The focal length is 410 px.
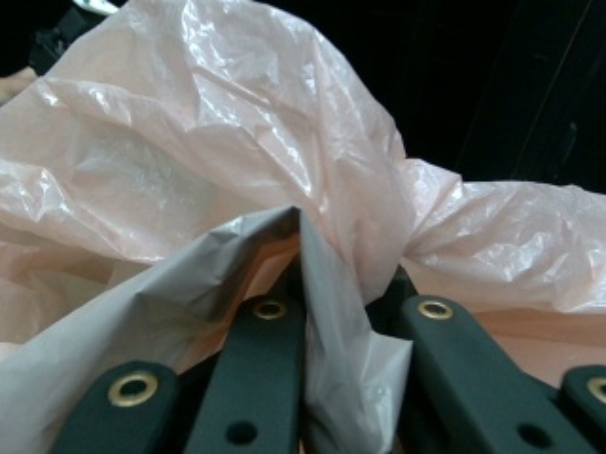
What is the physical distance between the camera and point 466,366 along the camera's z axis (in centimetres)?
6.2

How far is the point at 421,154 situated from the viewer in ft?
5.492

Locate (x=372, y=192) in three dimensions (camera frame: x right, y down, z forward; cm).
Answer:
(1.5, -0.8, 9.3)

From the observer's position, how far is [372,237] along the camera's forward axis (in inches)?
3.66

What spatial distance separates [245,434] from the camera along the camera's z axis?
0.169 ft

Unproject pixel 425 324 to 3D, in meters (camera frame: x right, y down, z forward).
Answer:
(0.021, 0.017, 0.072)

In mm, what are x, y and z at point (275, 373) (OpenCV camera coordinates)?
(-4, 22, 60)

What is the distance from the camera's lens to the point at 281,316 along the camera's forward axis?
7.4 cm

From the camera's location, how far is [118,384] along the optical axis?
5.7 centimetres

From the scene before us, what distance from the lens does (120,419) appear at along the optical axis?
5.2 cm

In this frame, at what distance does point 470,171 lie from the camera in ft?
5.115

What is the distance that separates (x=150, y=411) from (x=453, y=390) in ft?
0.135

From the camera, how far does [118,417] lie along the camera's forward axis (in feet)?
0.171
